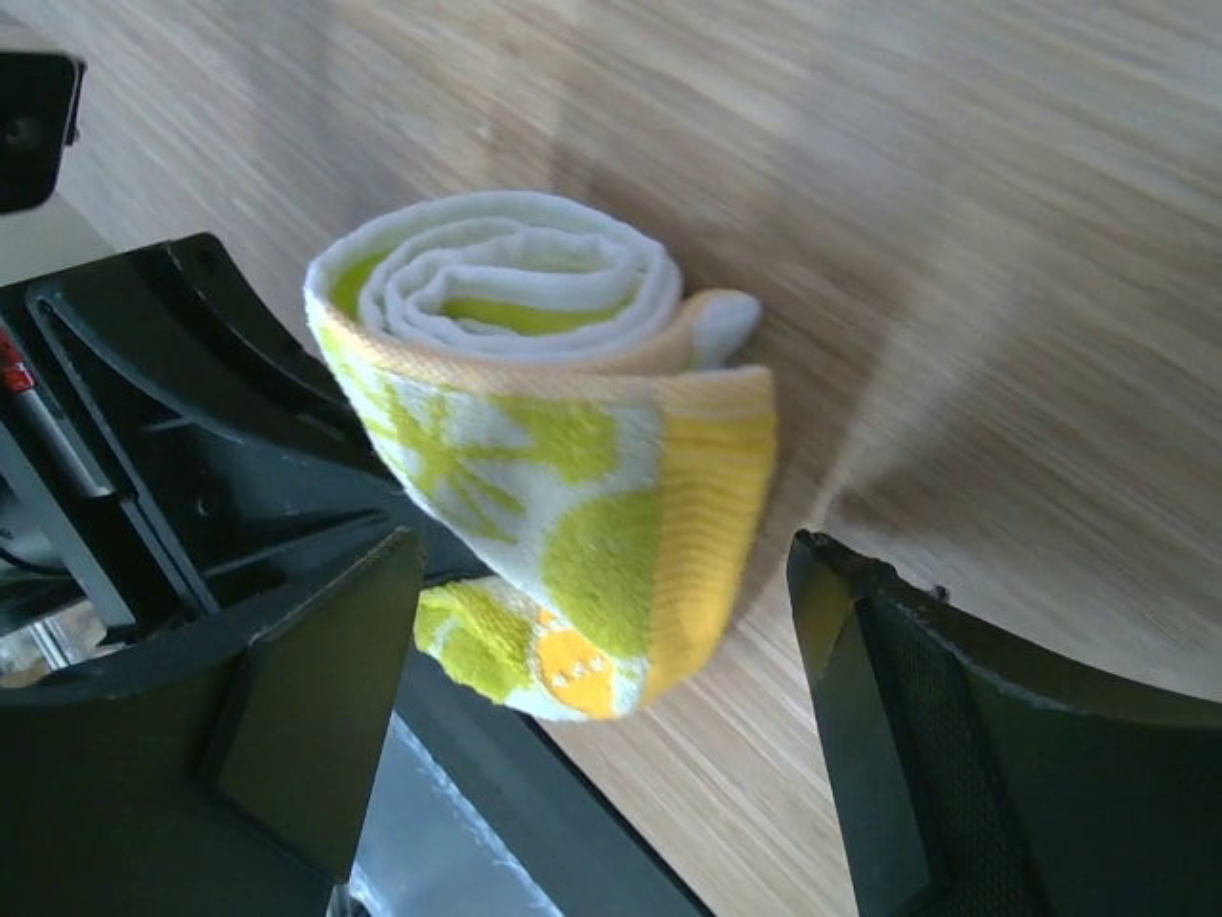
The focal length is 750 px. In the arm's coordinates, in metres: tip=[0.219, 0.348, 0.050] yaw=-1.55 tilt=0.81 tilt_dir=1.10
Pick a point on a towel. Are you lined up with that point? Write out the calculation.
Towel: pixel (520, 354)
Spot straight below the gripper: (599, 548)
Gap right in the picture ~ -0.010 m
Gap up in the picture ~ 0.042 m
Picture right, in the arm's axes = (cos(yaw), sin(yaw)) = (cos(-1.55), sin(-1.55)) = (0.021, -1.000)
Picture up, in the arm's axes = (-sin(yaw), cos(yaw)) = (1.000, 0.021)
Move = gap right * picture right + gap up * picture up = -0.010 * (0.021, -1.000) + 0.042 * (1.000, 0.021) = (0.042, 0.011) m
Goal = tip + move = (0.219, 0.348) + (0.042, 0.011) = (0.261, 0.359) m
Distance to move = sqrt(0.042**2 + 0.011**2) = 0.043 m
Lined up (within 0.02 m)? 0.043 >= 0.02, so no
